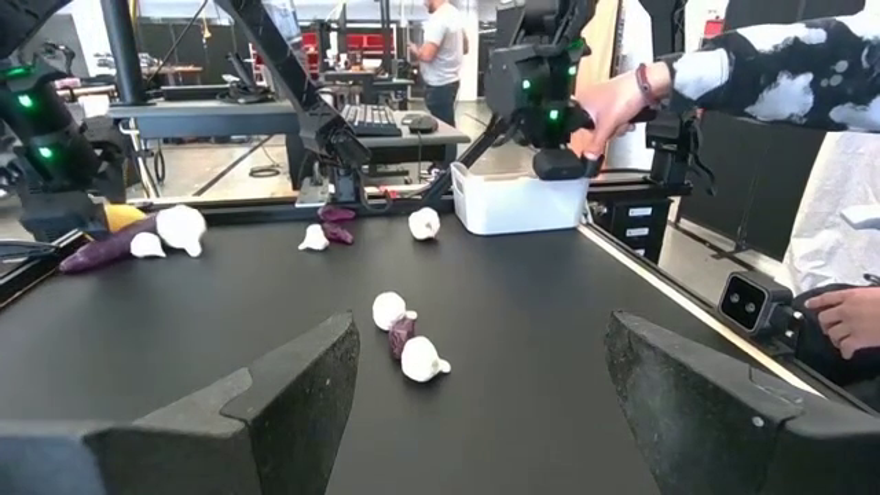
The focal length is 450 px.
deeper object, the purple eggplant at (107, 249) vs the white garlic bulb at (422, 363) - The purple eggplant
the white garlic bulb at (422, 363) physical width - 3 cm
